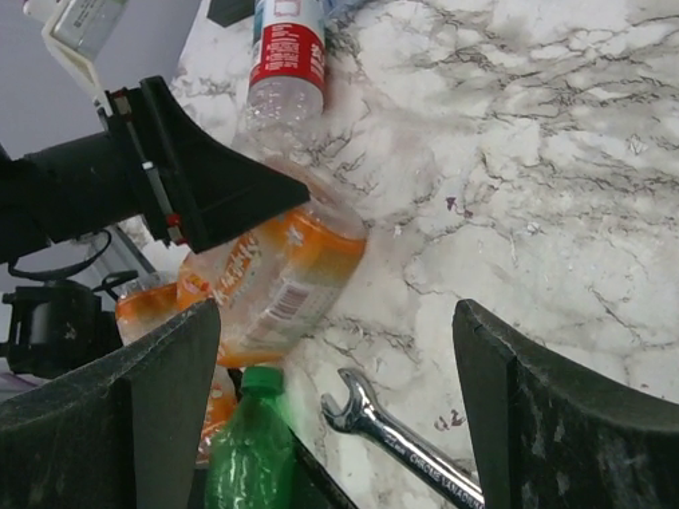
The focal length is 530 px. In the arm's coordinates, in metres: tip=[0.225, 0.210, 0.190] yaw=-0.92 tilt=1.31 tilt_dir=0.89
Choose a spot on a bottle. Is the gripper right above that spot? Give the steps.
Bottle: at (248, 486)
Where the gripper would land: (577, 363)
Gap right in the image ≈ -0.217 m
Gap up in the image ≈ -0.066 m
Image right, in the arm's axes = (cos(yaw), sin(yaw)) = (cos(-0.92), sin(-0.92)) = (0.606, -0.796)
Image up, in the arm's axes = (-sin(yaw), cos(yaw)) = (0.796, 0.606)
Move = gap right × image right + gap up × image up = -0.217 × (0.606, -0.796) + (-0.066) × (0.796, 0.606) = (-0.184, 0.133) m
New position = tip + move = (0.225, 0.210) + (-0.184, 0.133) = (0.041, 0.343) m
Distance to move = √((-0.184)² + 0.133²) = 0.227 m
Lined up (within 0.02 m)? 0.227 ≥ 0.02, so no
